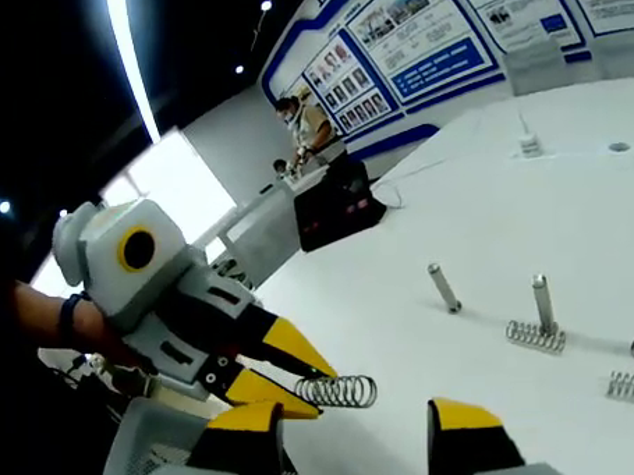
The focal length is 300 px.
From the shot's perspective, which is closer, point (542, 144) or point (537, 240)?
point (537, 240)

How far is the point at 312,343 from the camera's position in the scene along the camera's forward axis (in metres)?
0.38

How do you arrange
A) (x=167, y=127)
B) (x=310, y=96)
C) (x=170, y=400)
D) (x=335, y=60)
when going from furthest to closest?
(x=167, y=127)
(x=310, y=96)
(x=335, y=60)
(x=170, y=400)

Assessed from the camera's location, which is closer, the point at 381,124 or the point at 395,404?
the point at 395,404

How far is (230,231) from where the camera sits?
143.7cm

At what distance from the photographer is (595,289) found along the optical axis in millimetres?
160

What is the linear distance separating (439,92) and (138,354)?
9.026 ft

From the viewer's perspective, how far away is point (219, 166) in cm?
437.3

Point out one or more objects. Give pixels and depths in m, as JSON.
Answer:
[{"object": "pins", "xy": [542, 304], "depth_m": 0.159}]

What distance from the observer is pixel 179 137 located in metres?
4.11

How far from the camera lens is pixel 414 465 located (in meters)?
0.16

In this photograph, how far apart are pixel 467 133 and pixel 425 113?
2.07 m

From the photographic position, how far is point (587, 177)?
0.27 meters

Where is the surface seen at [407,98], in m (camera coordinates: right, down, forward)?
(0.839, -1.393, 2.557)

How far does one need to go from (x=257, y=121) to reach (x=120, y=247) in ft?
16.31

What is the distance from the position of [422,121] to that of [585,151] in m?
2.60

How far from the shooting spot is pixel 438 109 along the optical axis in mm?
2379

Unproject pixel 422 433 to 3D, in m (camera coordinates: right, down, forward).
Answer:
(0.077, 0.150, 0.177)
